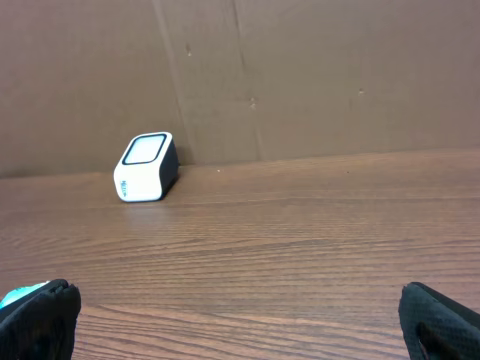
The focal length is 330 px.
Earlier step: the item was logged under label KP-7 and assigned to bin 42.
Can you estimate how wide the object at (145, 166) actually is? (Unit: metres)
0.114 m
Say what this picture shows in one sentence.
It shows a gripper's view of a small boxy device resting on a wood-grain surface in front of a plain backdrop.
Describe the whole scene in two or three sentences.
A small white and black device with a slanted top stands on a brown wood-grain surface, close to a plain brownish wall or panel. Dark gripper fingers show at the lower left and lower right corners. A bit of something turquoise and white is partly visible beside the left finger.
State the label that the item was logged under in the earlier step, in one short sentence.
The item was logged under label KP-7.
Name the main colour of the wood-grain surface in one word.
Brown
